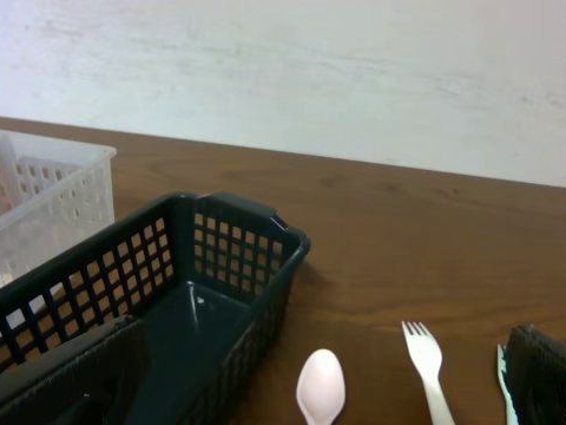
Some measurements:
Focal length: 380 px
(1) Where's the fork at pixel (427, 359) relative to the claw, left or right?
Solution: right
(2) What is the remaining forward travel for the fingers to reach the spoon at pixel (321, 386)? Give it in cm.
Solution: 11.7
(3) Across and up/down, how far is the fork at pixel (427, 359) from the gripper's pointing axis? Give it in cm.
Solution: right: 8.0, down: 15.7
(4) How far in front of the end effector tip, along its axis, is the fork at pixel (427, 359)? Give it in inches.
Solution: 6.0
